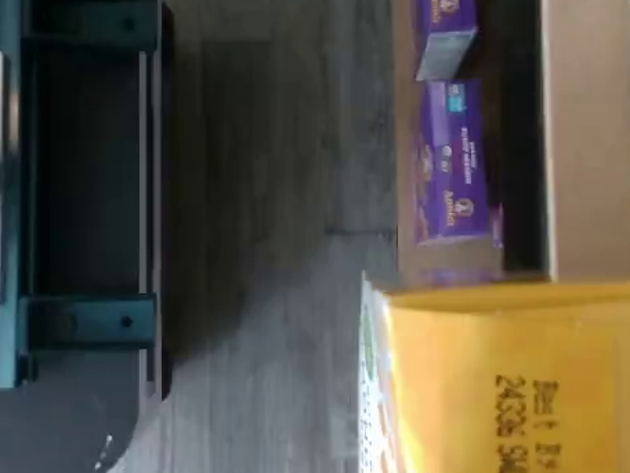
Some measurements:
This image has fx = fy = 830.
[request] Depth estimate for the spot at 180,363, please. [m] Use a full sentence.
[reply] The camera sees the spot at 180,363 at a depth of 1.005 meters.
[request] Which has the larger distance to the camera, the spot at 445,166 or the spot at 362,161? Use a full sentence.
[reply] Given the spot at 445,166 and the spot at 362,161, the farther one from the lens is the spot at 362,161.
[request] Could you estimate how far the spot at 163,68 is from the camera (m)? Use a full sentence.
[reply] The spot at 163,68 sits 0.885 meters from the camera.
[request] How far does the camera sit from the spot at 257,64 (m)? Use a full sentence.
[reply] The distance between the lens and the spot at 257,64 is 1.024 meters.
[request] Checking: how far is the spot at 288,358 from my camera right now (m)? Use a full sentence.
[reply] The spot at 288,358 appears at a camera distance of 1.001 meters.
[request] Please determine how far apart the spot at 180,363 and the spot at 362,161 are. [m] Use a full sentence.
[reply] Measured point to point, the spot at 180,363 and the spot at 362,161 are 0.328 meters apart.
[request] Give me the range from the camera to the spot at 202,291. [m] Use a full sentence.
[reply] In camera coordinates, the spot at 202,291 has a depth of 1.009 meters.
